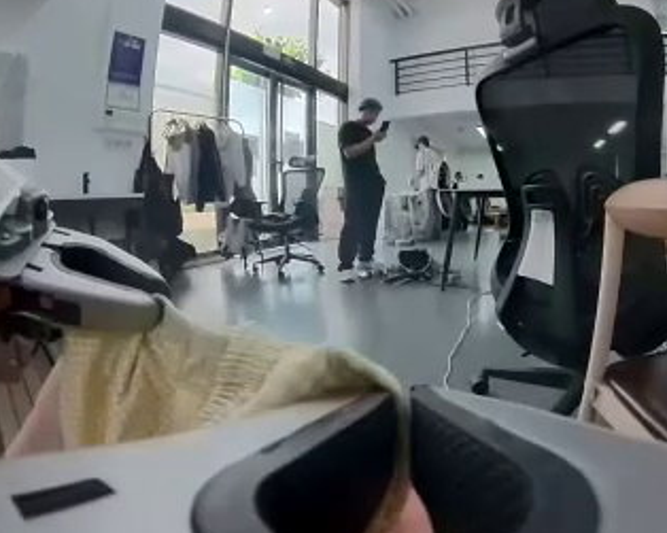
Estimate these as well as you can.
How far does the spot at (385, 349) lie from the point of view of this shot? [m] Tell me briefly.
Its depth is about 1.45 m.

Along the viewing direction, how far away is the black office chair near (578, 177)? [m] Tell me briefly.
Roughly 0.51 m.

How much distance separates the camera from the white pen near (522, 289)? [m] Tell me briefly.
I can't tell, because I don't see any white pen.

